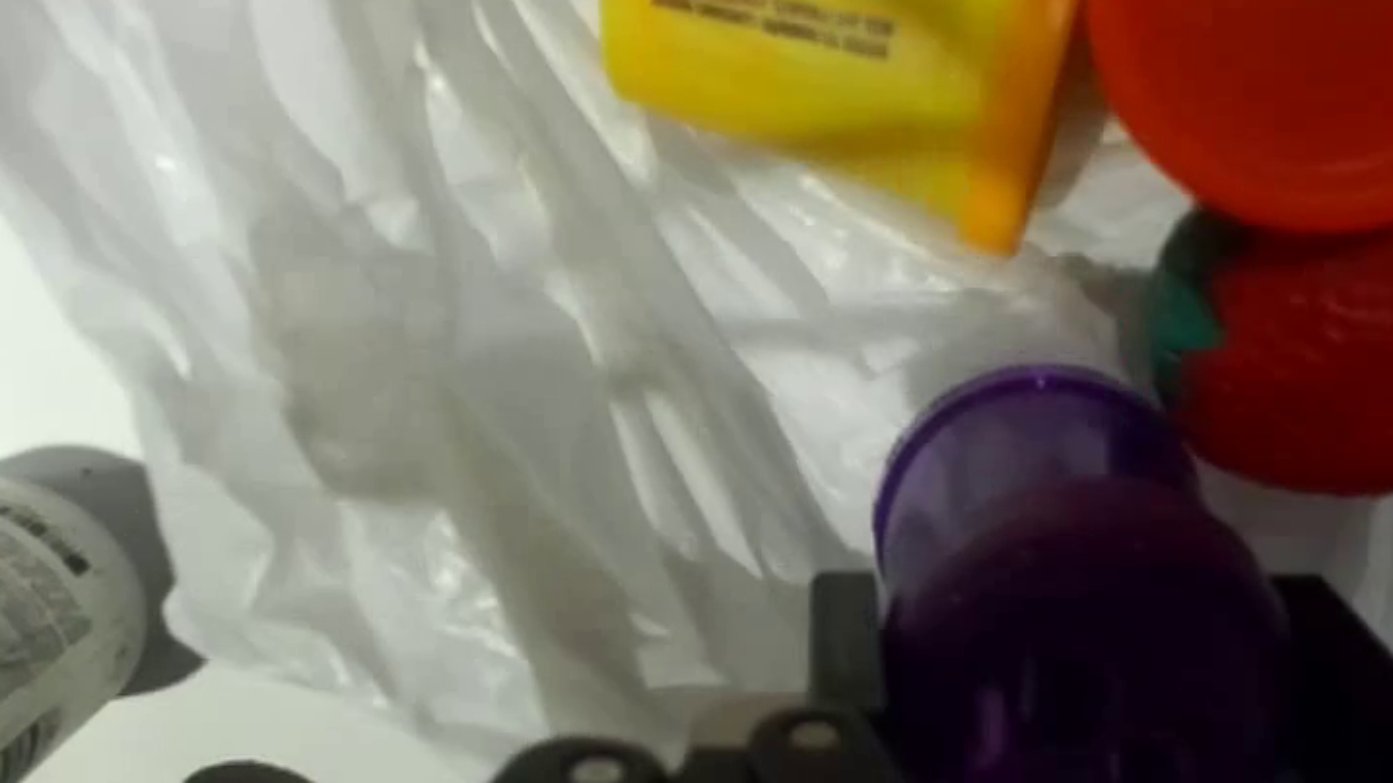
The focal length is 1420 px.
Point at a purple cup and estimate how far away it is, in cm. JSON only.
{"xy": [1081, 597], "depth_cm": 13.7}
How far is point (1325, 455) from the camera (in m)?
0.17
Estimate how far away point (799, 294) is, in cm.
20.5
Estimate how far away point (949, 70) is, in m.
0.16
